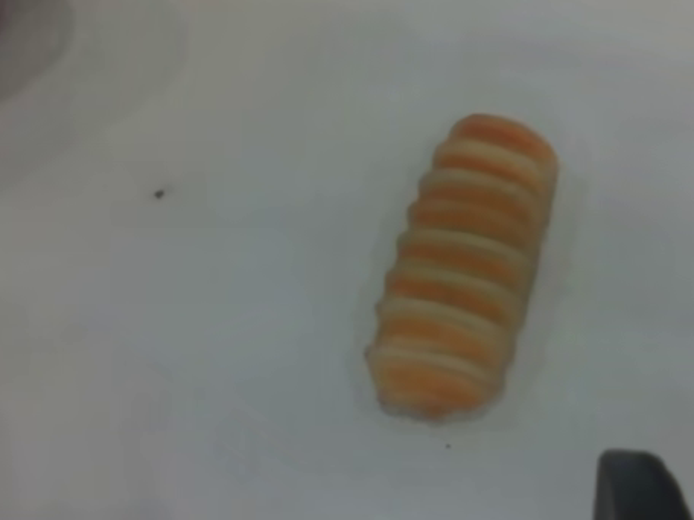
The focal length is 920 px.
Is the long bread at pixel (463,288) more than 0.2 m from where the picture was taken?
yep
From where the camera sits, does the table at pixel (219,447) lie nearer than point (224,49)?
yep
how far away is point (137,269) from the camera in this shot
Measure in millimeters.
Close to 450 mm.
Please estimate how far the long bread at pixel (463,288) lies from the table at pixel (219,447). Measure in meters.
Estimated: 0.129 m.
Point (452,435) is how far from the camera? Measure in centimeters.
About 40.6 cm.
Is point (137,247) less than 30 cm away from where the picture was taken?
nope
